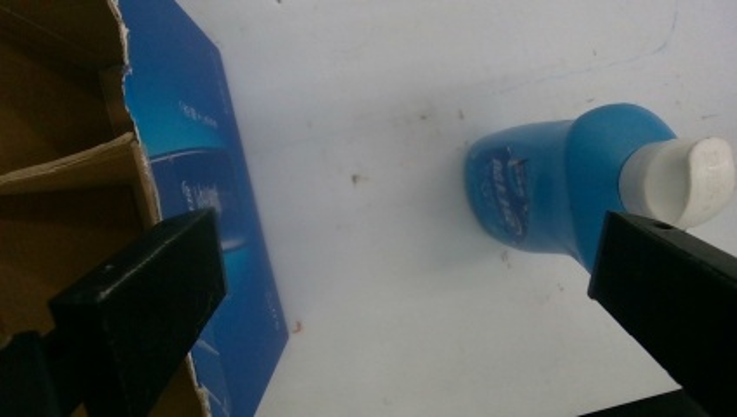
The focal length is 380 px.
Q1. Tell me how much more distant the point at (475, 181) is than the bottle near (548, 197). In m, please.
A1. 0.108

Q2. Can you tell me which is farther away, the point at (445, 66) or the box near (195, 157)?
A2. point at (445, 66)

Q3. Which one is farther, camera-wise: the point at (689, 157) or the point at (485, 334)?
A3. point at (485, 334)

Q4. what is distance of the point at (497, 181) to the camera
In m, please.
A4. 0.248

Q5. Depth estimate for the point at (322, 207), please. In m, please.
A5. 0.316

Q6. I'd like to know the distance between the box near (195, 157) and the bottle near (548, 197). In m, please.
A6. 0.185

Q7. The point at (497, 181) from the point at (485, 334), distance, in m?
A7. 0.154

